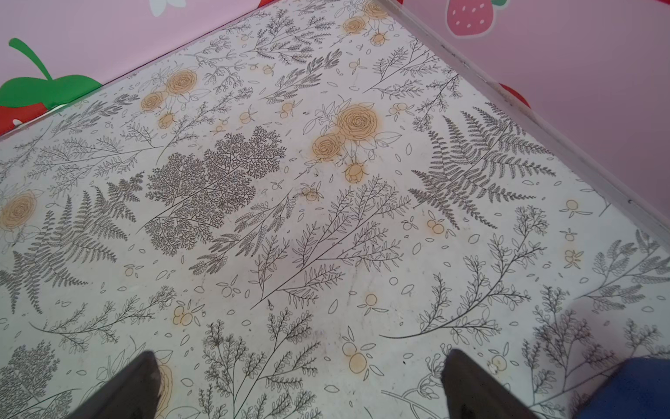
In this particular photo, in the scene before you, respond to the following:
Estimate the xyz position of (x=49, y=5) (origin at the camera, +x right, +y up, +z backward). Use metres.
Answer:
(-0.314, 0.210, -0.282)

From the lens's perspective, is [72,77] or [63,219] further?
[72,77]

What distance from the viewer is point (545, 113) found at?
0.333m

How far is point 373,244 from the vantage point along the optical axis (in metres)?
0.248

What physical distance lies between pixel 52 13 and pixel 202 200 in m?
0.274

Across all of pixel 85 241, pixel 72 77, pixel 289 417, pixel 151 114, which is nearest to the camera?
pixel 289 417

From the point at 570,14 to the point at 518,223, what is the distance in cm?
17.4

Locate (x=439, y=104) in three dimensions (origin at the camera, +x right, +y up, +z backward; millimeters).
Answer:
(101, 98, -303)

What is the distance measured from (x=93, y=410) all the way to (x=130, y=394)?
0.037 feet

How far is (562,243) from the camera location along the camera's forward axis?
245 millimetres

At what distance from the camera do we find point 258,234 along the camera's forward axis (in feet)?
0.834

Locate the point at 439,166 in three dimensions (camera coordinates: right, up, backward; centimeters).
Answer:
(9.2, 3.6, -27.6)

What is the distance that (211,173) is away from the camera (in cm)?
28.1

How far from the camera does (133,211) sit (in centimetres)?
26.7

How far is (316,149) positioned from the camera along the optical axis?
0.288 meters

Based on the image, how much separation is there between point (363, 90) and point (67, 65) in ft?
1.208

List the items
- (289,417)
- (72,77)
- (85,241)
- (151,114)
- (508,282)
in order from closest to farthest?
1. (289,417)
2. (508,282)
3. (85,241)
4. (151,114)
5. (72,77)

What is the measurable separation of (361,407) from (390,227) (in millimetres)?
125

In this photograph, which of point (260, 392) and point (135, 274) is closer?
point (260, 392)

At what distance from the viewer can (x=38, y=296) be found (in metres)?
0.236

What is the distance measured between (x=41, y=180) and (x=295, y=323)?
1.037 ft

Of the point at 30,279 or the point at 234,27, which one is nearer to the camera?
the point at 30,279

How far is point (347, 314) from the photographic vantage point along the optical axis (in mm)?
227
